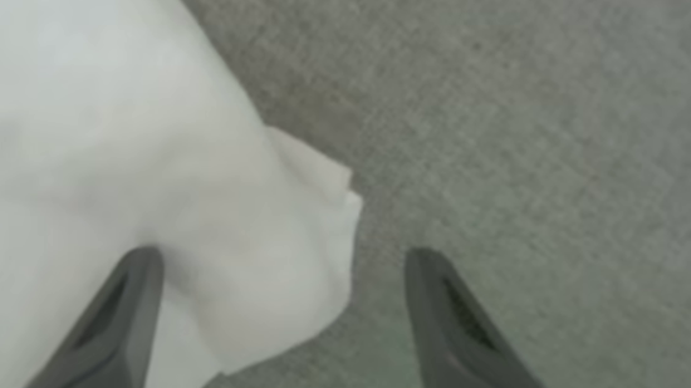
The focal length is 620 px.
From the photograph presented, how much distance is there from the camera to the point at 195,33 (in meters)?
0.099

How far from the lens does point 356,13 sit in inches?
4.47

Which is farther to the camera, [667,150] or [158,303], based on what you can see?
[667,150]

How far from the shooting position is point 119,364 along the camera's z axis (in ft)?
0.254

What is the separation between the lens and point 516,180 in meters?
0.126

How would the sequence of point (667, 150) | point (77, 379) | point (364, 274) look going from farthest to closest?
point (667, 150) → point (364, 274) → point (77, 379)

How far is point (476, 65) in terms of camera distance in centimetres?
12.2

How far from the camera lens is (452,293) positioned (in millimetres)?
95

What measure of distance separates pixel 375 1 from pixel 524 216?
0.052m

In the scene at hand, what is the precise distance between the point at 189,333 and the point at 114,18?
5.5 cm

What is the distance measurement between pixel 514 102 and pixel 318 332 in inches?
2.32

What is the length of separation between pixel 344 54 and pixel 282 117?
16 millimetres

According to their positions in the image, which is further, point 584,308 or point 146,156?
point 584,308

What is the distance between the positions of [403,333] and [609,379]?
2.02 inches

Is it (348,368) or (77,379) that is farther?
(348,368)

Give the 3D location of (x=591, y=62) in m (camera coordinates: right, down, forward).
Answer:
(0.049, -0.026, 0.130)

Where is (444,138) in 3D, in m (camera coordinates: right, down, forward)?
(0.019, -0.010, 0.120)

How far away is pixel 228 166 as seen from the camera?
10.1 cm

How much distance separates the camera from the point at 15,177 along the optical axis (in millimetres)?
95

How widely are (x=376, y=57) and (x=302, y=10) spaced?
0.63 inches

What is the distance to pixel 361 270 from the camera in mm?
117

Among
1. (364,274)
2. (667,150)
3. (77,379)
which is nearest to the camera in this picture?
(77,379)

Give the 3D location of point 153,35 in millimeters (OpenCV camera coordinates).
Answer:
(-30, -25, 95)
